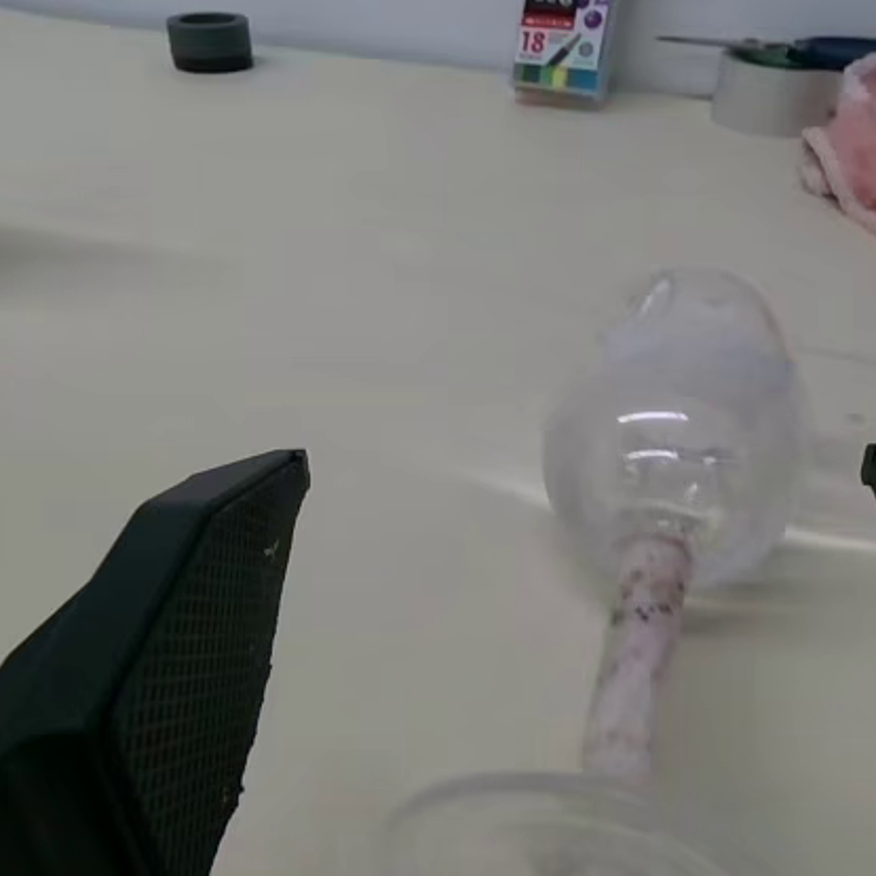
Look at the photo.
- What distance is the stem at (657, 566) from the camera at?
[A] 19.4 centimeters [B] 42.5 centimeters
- A
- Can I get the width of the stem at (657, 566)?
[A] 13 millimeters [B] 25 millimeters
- A
